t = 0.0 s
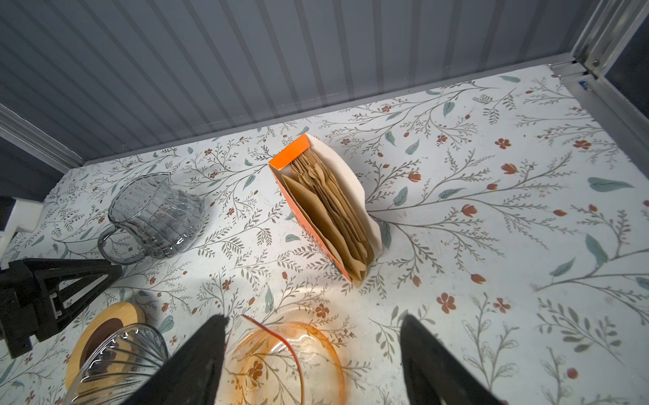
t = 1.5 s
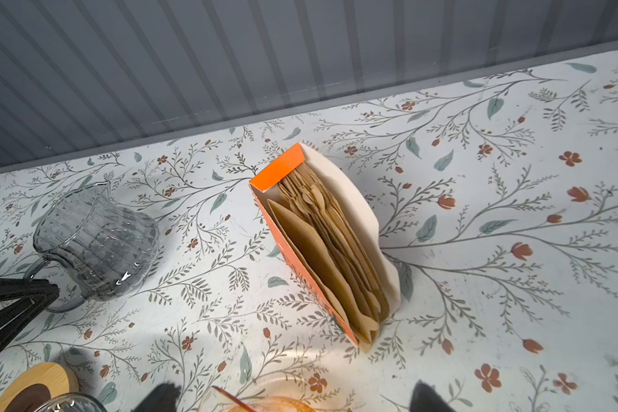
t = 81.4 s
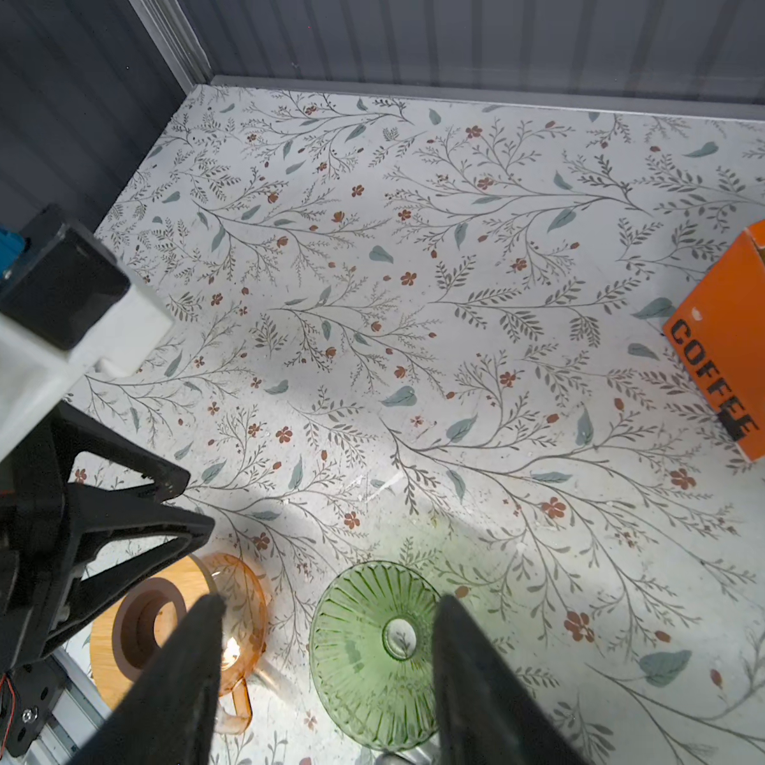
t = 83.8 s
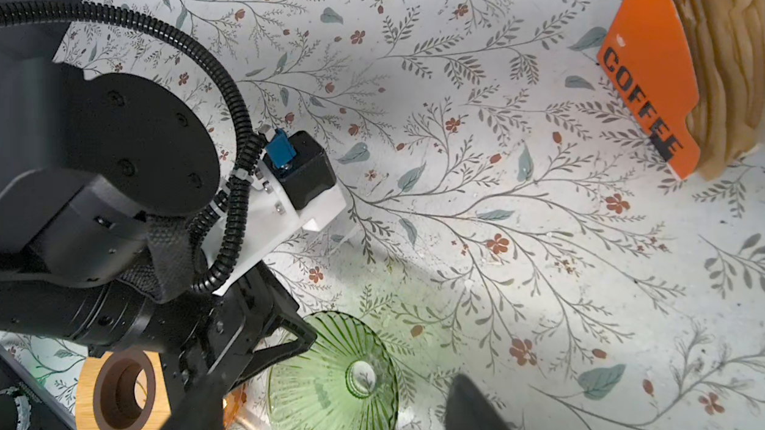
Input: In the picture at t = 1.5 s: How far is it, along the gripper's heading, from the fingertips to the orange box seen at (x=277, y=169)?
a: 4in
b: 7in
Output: b
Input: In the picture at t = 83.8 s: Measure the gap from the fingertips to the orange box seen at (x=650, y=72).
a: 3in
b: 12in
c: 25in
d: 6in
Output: b
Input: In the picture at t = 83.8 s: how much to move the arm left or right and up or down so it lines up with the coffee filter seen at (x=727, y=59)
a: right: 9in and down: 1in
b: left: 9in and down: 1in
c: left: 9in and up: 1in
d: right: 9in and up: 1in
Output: d
